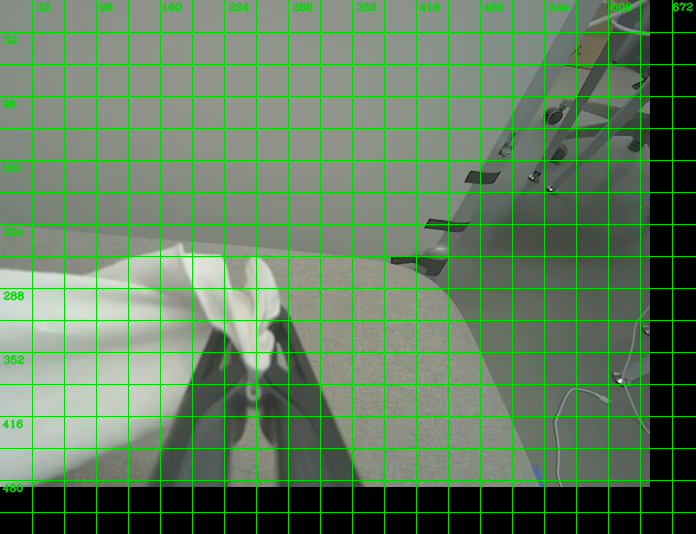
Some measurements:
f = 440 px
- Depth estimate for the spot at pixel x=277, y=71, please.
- 0.551 m
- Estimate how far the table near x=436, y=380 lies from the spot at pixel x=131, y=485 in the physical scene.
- 0.281 m
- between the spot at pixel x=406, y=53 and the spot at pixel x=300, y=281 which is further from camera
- the spot at pixel x=406, y=53
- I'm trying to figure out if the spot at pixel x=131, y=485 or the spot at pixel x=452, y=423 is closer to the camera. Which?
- the spot at pixel x=131, y=485
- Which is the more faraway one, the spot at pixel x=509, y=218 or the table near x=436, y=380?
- the spot at pixel x=509, y=218
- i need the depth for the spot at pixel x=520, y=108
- 0.628 m
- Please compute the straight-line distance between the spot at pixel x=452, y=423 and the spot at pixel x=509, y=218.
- 1.166 m
